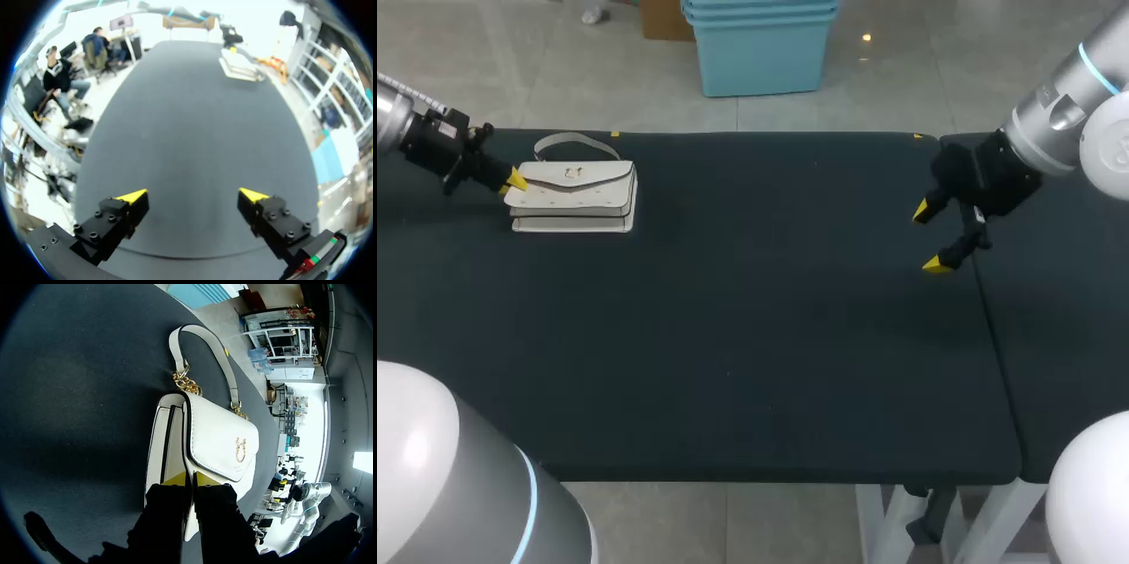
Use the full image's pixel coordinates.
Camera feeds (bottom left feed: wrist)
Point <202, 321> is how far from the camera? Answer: Maybe 144.4 cm.
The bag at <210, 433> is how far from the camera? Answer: Maybe 12.0 cm.
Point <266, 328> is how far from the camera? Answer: Maybe 203.5 cm.
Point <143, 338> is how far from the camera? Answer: Maybe 12.0 cm.
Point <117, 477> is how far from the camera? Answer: Maybe 11.1 cm.
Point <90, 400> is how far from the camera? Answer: Maybe 9.2 cm.
